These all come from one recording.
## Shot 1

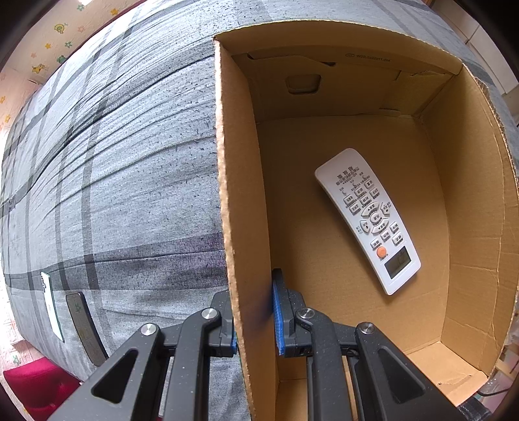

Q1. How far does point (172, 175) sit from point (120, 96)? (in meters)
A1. Point (120, 96) and point (172, 175) are 0.230 m apart.

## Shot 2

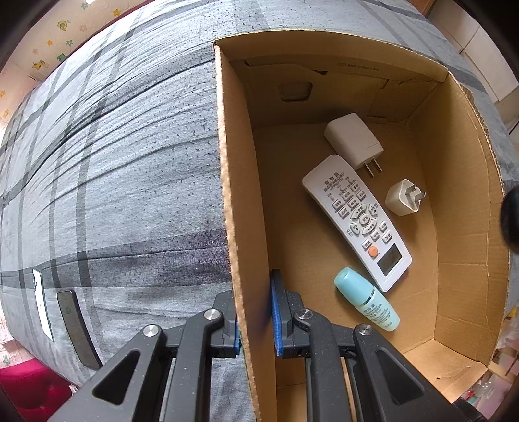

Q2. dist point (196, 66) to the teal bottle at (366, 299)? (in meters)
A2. The estimated distance from the teal bottle at (366, 299) to point (196, 66) is 0.357 m.

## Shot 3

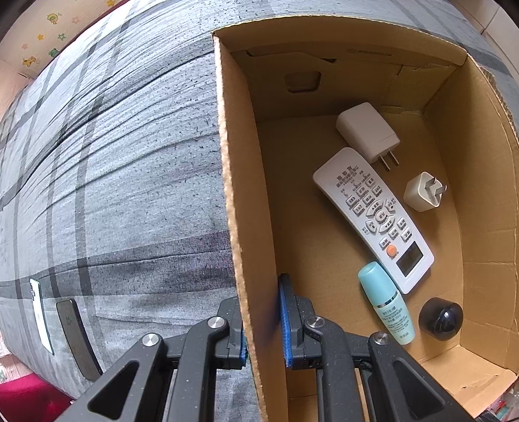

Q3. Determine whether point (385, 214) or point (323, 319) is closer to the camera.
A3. Of point (385, 214) and point (323, 319), the lower depth value goes to point (323, 319).

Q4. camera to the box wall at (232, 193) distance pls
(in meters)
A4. The range from the camera to the box wall at (232, 193) is 0.079 m.

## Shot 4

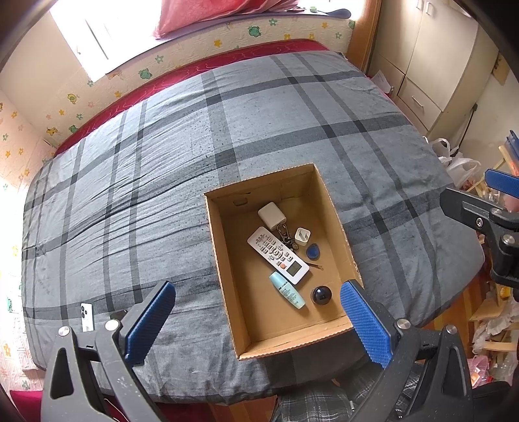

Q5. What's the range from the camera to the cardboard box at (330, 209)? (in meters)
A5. From the viewpoint of this photo, the cardboard box at (330, 209) is 0.339 m away.

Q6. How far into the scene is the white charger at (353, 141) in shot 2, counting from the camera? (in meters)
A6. From the lens, the white charger at (353, 141) in shot 2 is about 0.161 m away.

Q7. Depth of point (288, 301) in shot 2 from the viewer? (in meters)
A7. The camera sees point (288, 301) in shot 2 at a depth of 0.090 m.

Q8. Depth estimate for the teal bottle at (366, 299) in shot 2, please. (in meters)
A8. From where the picture was taken, the teal bottle at (366, 299) in shot 2 is about 0.144 m away.

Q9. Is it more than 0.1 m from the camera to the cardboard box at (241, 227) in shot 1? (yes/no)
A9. No.

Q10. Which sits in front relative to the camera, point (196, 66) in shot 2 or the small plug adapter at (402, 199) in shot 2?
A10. Of the two, point (196, 66) in shot 2 and the small plug adapter at (402, 199) in shot 2, the one nearest the camera is the small plug adapter at (402, 199) in shot 2.

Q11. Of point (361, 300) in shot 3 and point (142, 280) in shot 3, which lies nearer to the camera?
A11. The nearer to the camera, of point (361, 300) in shot 3 and point (142, 280) in shot 3, is point (361, 300) in shot 3.

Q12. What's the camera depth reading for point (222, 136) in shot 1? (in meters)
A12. Point (222, 136) in shot 1 lies at roughly 0.076 m from the camera.

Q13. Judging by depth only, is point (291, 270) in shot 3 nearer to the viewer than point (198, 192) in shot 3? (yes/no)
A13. Yes.

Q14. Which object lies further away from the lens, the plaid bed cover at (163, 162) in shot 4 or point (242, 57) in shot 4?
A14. Given the plaid bed cover at (163, 162) in shot 4 and point (242, 57) in shot 4, the farther one from the lens is point (242, 57) in shot 4.

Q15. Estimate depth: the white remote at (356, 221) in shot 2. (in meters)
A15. The z-distance from the camera to the white remote at (356, 221) in shot 2 is 0.157 m.

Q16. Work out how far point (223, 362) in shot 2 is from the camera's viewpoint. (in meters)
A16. Relative to the camera, point (223, 362) in shot 2 sits at a depth of 0.176 m.

